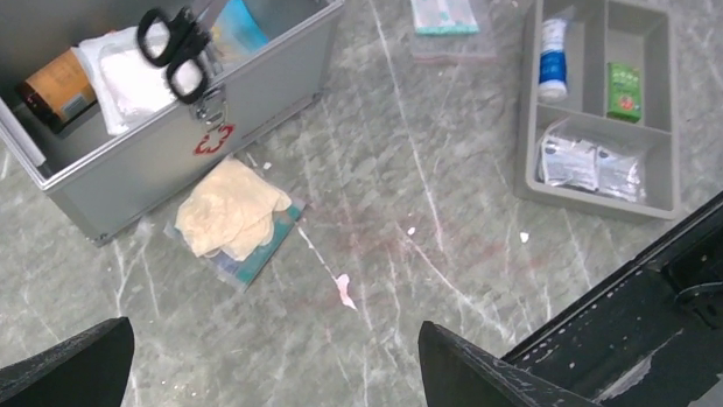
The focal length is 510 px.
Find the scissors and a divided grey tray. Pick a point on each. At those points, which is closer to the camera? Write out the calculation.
Scissors: pixel (188, 29), depth ~ 30.1 cm
Divided grey tray: pixel (617, 30), depth ~ 53.3 cm
Depths: 30.1 < 53.3
Closer to the camera: scissors
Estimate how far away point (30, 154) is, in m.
0.32
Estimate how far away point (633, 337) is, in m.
0.44
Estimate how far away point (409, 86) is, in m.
0.49
